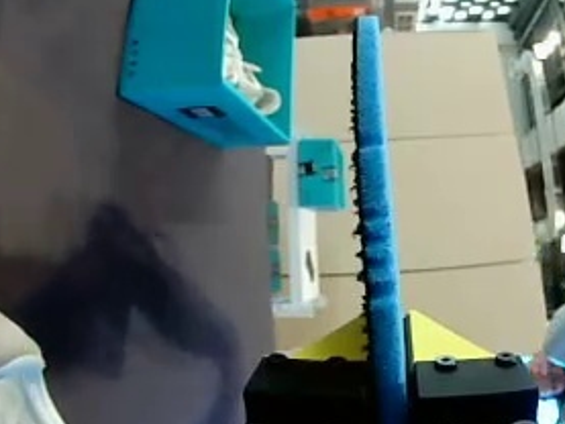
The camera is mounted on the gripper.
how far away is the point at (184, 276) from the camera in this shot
2.2 feet.
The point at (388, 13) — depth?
12.4 feet.
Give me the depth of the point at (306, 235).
6.3 feet.
